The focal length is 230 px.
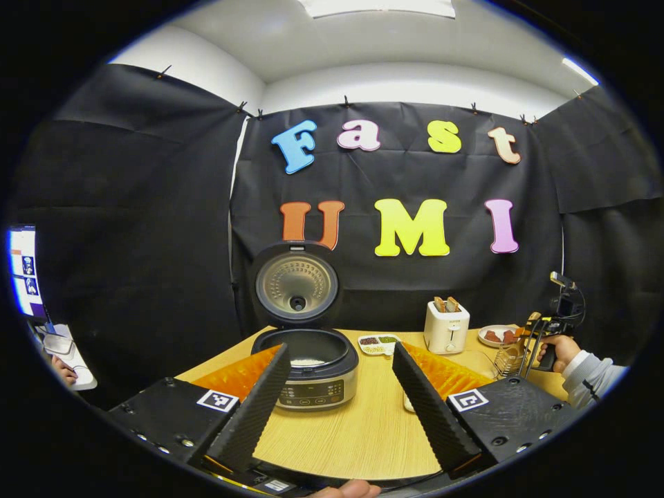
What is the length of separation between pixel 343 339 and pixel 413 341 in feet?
1.257

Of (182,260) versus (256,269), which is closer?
(256,269)

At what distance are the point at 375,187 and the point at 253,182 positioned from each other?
641mm

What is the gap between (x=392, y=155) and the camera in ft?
3.094

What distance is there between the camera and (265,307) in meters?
0.510

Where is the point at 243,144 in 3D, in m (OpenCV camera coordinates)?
(-0.542, -0.710, 1.119)

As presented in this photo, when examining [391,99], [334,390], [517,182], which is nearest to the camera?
[334,390]

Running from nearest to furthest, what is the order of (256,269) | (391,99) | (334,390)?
(334,390), (256,269), (391,99)

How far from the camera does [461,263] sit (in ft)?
2.786

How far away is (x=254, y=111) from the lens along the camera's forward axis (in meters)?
1.130

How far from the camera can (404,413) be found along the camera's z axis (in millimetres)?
312

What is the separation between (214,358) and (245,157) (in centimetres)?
114.4

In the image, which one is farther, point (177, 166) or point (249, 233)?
point (249, 233)

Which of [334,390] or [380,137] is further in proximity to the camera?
[380,137]

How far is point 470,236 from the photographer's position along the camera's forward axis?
0.841 metres

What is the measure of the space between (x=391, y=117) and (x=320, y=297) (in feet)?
3.507

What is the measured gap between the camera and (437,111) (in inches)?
34.90

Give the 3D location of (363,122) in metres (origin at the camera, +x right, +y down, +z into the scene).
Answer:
(0.152, -0.753, 0.978)

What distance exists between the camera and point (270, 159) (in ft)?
3.556

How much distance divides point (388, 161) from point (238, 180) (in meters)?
0.804

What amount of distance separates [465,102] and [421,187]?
779 millimetres

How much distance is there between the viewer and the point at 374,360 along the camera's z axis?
1.929 ft

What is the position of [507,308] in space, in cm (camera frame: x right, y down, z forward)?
(78.5, 31.0, 73.4)
